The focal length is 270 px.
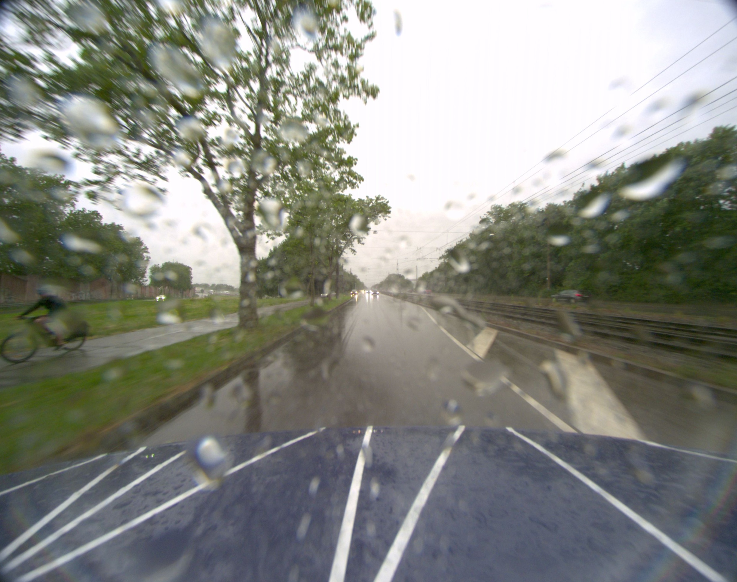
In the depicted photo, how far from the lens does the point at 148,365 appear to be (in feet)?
21.1

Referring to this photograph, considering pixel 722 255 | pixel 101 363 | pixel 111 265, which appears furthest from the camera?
pixel 111 265

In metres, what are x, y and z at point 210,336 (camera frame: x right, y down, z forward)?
(-5.94, 1.71, 10.26)

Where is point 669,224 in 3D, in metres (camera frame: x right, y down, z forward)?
(25.29, -5.61, 22.62)

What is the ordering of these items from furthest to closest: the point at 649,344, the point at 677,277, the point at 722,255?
the point at 677,277, the point at 722,255, the point at 649,344

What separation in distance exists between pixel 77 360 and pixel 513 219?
55.8 metres

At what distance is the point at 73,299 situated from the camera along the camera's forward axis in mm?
43579

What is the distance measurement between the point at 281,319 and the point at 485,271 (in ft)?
181

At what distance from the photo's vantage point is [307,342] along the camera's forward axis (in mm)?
8792

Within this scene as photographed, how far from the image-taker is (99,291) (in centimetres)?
5411

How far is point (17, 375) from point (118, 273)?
245 feet

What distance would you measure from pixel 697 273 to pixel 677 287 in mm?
1930

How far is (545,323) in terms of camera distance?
12204 millimetres

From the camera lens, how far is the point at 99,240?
47999 mm

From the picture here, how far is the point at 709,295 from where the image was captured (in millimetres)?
21207

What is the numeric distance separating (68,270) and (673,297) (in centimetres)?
7465

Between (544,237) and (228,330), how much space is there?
4825 cm

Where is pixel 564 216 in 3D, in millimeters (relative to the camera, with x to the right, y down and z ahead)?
(30466, -11619, 42090)

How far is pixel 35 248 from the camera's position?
3636 centimetres

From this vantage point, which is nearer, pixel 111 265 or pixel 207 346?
pixel 207 346

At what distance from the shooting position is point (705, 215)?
22.0 meters

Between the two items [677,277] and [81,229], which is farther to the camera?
[81,229]
